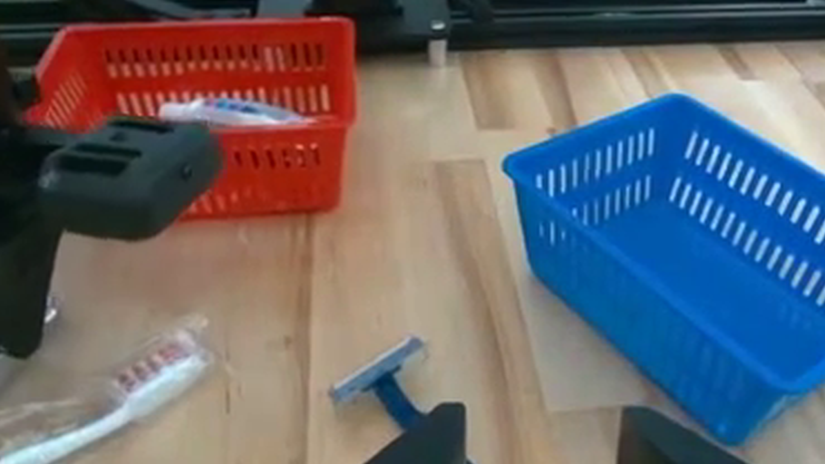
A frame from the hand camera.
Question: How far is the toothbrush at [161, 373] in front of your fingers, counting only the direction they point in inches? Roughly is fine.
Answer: 6

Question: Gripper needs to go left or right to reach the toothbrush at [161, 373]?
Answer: left

